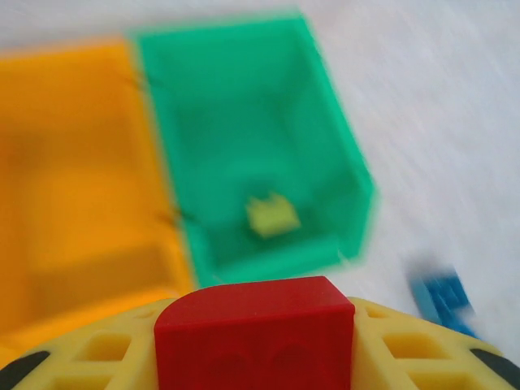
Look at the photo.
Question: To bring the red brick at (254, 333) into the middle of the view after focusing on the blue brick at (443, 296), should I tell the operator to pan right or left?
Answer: Left

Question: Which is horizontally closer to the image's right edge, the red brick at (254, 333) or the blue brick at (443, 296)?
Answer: The blue brick

